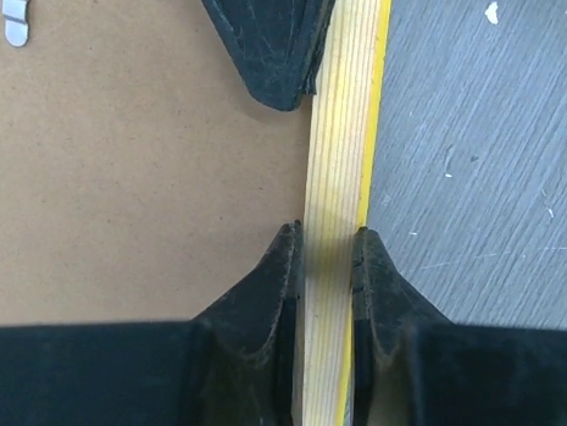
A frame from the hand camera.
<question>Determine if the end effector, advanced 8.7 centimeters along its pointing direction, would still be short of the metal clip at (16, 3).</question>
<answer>no</answer>
